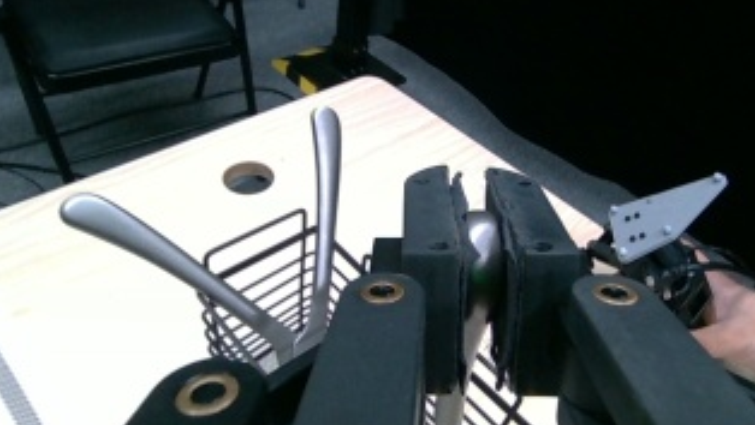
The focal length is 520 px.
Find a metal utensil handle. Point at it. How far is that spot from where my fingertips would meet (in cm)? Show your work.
Where the fingertips would meet: at (470, 222), depth ≈ 11.4 cm
Metal utensil handle: at (90, 214), depth ≈ 23.7 cm
Ahead = object depth − fingertip depth = 23.7 − 11.4 = 12.3 cm
Right of the fingertips ≈ -16.3 cm
Down from the fingertips ≈ 0.5 cm
Straight-line distance = √(ahead² + right² + down²) = √(12.3² + (-16.3)² + 0.5²) = 20.4 cm
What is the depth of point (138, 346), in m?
0.38
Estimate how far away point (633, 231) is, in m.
0.37
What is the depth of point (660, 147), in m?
1.23
